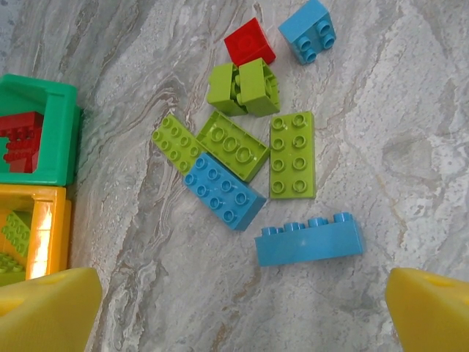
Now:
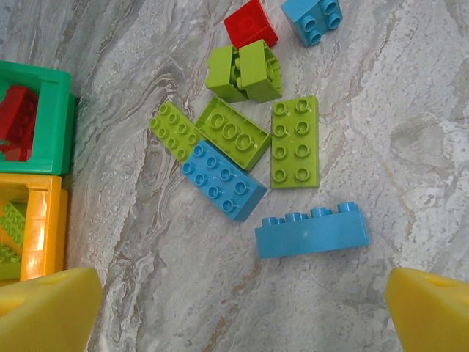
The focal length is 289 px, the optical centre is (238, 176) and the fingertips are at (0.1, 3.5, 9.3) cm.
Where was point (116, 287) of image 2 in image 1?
[118, 296]
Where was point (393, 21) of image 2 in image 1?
[383, 42]
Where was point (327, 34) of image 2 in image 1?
[322, 53]
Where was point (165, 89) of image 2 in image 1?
[167, 102]
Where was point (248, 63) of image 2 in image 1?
[247, 80]
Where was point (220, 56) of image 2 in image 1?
[221, 73]
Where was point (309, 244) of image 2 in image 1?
[306, 253]
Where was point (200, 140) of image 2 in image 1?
[201, 152]
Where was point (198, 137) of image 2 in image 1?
[199, 150]
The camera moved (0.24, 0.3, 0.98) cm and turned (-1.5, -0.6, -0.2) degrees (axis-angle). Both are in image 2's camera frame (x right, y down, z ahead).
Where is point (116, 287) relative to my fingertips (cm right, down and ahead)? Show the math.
Match in image 1: (118, 296)
Lens distortion: small
With the camera's turn undone = (118, 296) rotated by (1.5, 0.6, 0.2) degrees = (122, 286)
Parallax in x = 122 - 116 = 6 px, too small to triangulate
Depth by eye ≈ 27.2 cm
Right of the camera ≈ -11.6 cm
Down from the camera ≈ 10.6 cm
From the fingertips = (right, down, depth) - fingertips = (-11.6, 10.6, 27.2) - (0.1, 3.5, 9.3) = (-11.7, 7.1, 17.9) cm
Between the fingers? no
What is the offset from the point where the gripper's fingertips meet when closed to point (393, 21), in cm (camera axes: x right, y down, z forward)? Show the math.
Match in image 1: (383, 42)
Lens distortion: too large to triangulate
Depth by eye ≈ 18.9 cm
Right of the camera ≈ 10.4 cm
Down from the camera ≈ -10.3 cm
From the fingertips = (right, down, depth) - fingertips = (10.4, -10.3, 18.9) - (0.1, 3.5, 9.3) = (10.3, -13.8, 9.6) cm
Between the fingers? no
